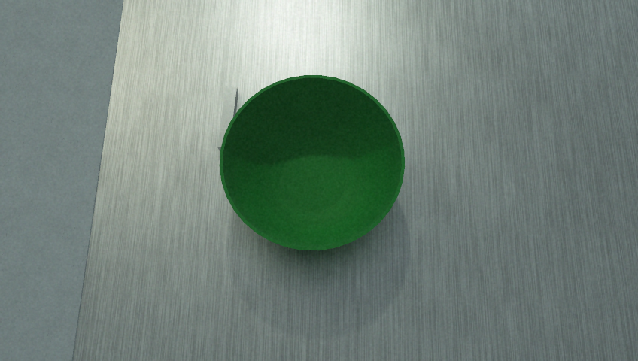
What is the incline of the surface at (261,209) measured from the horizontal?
51°
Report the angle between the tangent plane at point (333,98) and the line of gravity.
21°
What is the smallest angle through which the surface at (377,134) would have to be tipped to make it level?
64°
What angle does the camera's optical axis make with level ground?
73°
